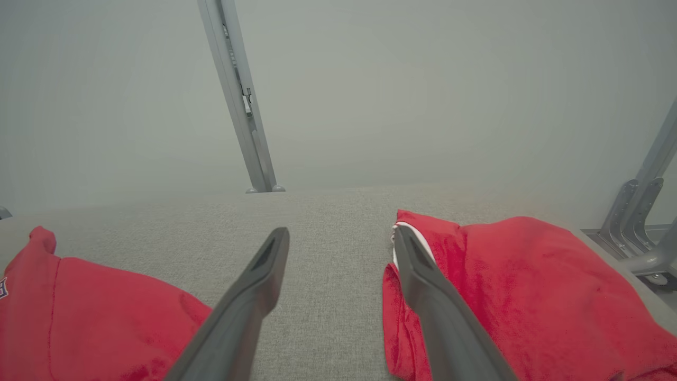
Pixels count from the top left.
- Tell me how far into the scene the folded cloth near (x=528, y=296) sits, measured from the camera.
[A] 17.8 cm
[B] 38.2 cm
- A
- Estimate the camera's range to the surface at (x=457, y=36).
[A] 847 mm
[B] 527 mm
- B
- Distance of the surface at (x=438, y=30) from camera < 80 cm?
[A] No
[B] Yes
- B
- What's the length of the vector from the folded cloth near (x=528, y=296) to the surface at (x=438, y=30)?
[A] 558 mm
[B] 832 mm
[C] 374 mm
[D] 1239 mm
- A
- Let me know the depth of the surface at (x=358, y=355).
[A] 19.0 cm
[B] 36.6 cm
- A
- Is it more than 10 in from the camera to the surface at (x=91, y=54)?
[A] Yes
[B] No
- A
